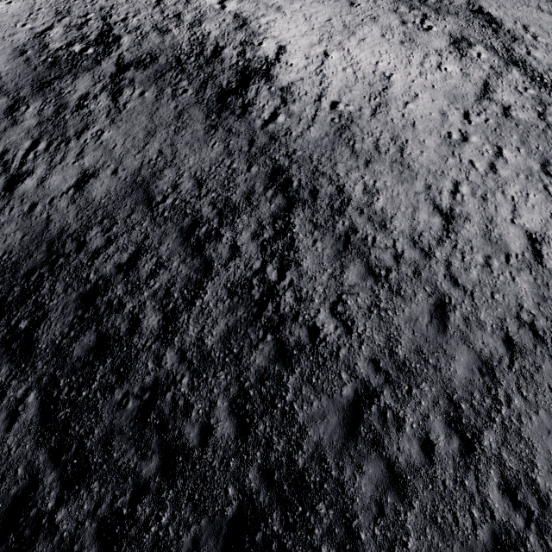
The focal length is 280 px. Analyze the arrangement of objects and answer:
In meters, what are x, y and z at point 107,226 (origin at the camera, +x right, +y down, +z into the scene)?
(-6.57, -1.93, 10.76)

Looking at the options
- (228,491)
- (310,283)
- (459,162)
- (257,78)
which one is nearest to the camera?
(228,491)

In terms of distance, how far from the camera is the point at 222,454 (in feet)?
24.1

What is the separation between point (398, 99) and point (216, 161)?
10572 millimetres

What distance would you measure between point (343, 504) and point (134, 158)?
14.5m

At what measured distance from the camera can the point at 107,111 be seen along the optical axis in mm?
13672

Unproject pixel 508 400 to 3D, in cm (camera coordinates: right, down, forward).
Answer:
(642, 344, 762)

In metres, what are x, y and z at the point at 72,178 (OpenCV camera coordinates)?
(-8.73, -4.21, 11.86)

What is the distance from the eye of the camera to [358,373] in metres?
8.05

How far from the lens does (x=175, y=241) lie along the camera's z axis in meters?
10.3

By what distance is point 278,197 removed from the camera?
11.2 metres

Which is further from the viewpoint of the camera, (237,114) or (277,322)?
(237,114)

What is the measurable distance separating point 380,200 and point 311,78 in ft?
30.9

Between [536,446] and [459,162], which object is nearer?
[536,446]

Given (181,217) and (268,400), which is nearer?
(268,400)

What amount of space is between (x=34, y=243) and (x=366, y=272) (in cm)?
1244

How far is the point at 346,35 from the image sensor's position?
18.6 metres

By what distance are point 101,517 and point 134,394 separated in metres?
2.86

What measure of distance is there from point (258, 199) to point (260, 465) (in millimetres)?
8959

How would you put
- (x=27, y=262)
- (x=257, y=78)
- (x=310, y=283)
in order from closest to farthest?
(x=310, y=283), (x=27, y=262), (x=257, y=78)

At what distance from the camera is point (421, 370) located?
316 inches

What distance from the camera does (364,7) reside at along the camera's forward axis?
838 inches

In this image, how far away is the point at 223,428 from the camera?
25.0 ft
